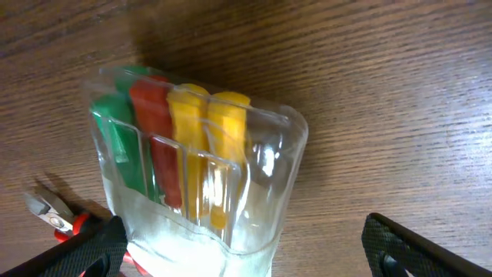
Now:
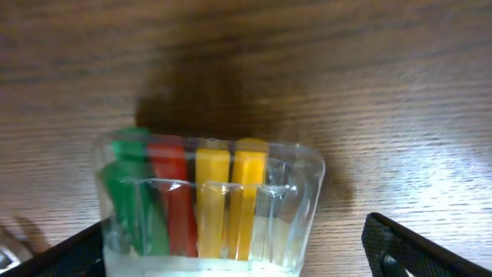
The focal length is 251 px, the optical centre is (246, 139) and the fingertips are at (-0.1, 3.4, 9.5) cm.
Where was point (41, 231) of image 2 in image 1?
[67, 183]
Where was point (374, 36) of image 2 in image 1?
out of view
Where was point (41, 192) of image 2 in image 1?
[58, 151]
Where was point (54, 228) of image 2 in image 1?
[76, 181]
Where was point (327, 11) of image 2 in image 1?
out of view
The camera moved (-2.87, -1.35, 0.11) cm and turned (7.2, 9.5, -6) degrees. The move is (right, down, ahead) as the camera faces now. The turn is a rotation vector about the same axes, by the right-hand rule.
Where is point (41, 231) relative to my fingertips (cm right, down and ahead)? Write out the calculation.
In image 1: (67, 183)
Lens distortion: small
Corrected for the turn = (67, 183) rotated by (-7.2, -9.5, 6) degrees = (-18, 201)
Disparity in x = -18 - 41 = -59 px
Pixels from centre = -18 - 246 = -264 px
Depth = (focal length * move right - pixels from centre * move ahead) / disparity = (251 * (-2.87) - (-264) * 0.11) / (-59) = (-720.37 - (-29.04)) / (-59) = -691.33 / (-59) = 11.7 cm
Right of the camera ≈ -9.7 cm
Down from the camera ≈ 4.4 cm
Offset = (right, down, depth) - fingertips = (-9.7, 4.4, 11.7) - (-0.1, 3.4, 9.5) = (-9.6, 1.0, 2.2) cm
Would closing now pinch that exact spot? no
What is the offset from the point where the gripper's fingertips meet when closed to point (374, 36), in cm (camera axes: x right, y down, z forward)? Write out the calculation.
In image 1: out of view, so can't triangulate
Estimated depth ≈ 7.9 cm
Right of the camera = (x - centre x) * depth / focal length = (374 - 246) * 7.9 / 251 = 4.0 cm
Down from the camera = (y - centre y) * depth / focal length = (36 - 139) * 7.9 / 251 = -3.2 cm
Offset = (right, down, depth) - fingertips = (4.0, -3.2, 7.9) - (-0.1, 3.4, 9.5) = (4.1, -6.6, -1.6) cm
Would closing now pinch that exact spot? no
